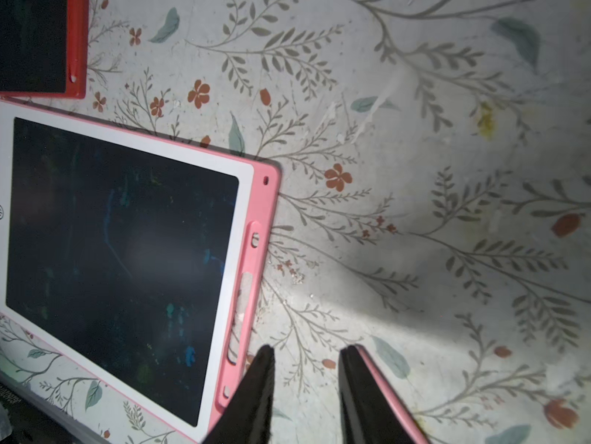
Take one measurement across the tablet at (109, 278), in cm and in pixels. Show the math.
Real size ≈ 18.6 cm
Opposite edges: (87, 370), (144, 135)
Apparent size = √((144 - 87)² + (370 - 135)²) = 242 px
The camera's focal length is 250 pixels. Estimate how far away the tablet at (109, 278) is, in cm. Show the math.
Distance = focal length · real size / apparent size = 250 · 18.6 / 242 = 19.2 cm
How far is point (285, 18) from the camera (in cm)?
13.8
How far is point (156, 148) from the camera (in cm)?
16.5
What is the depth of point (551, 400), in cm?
11.2
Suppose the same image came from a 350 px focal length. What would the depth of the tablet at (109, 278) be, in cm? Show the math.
Distance = focal length · real size / apparent size = 350 · 18.6 / 242 = 26.9 cm
